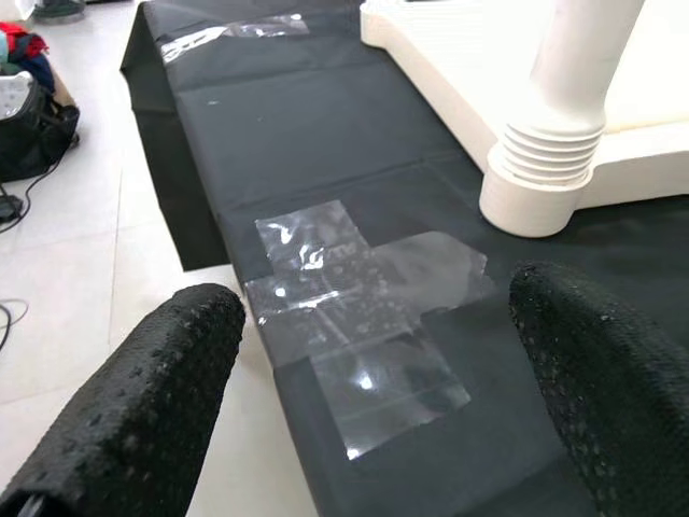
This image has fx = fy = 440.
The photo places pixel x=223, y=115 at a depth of 37.1 cm.
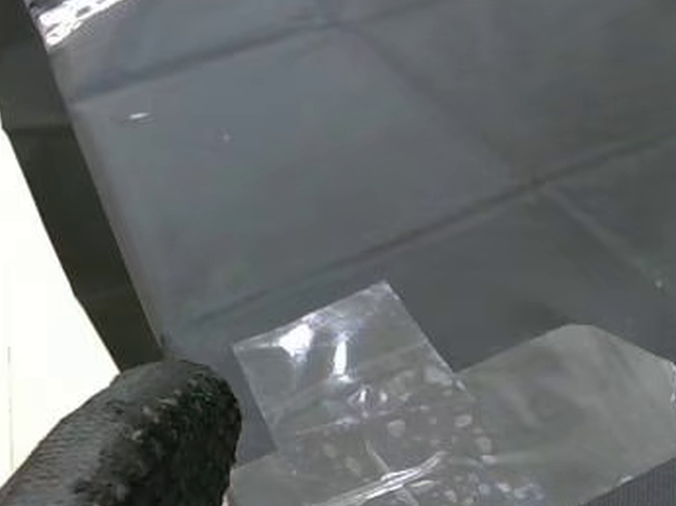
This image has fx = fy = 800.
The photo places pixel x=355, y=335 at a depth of 26.6 cm.
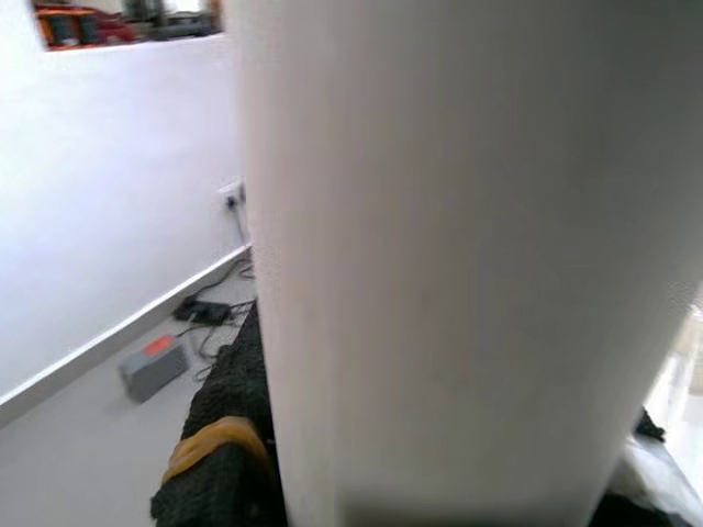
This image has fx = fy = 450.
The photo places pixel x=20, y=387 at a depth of 107.9 cm.
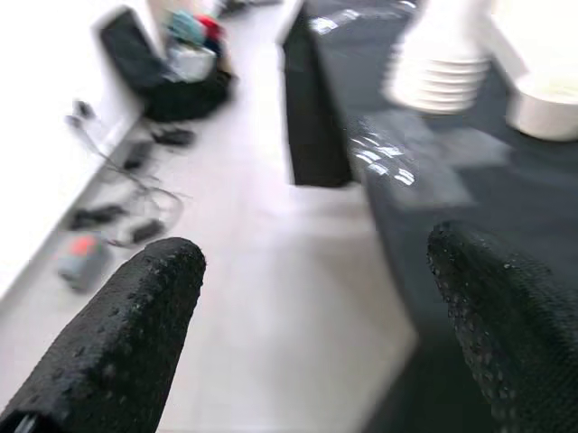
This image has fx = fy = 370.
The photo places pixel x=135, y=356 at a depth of 6.2 cm.
